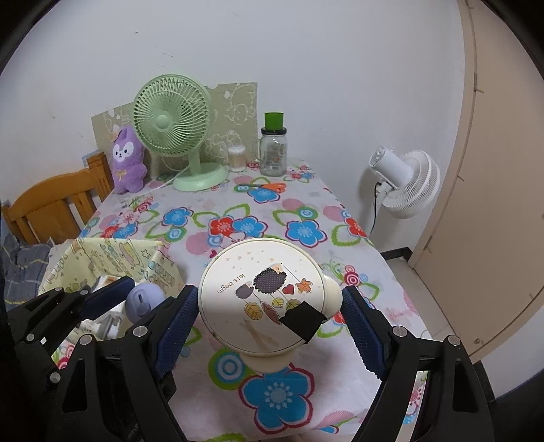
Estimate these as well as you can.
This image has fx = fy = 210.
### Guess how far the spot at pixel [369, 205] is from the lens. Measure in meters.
Roughly 0.929 m.

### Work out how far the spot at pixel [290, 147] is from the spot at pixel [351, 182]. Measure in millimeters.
Best guess: 322 mm.

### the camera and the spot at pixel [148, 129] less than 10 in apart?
nope

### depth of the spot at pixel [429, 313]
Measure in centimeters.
About 95.0 cm.

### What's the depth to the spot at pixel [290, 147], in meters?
I'd say 0.697 m.

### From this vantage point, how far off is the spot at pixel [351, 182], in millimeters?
About 834 mm.

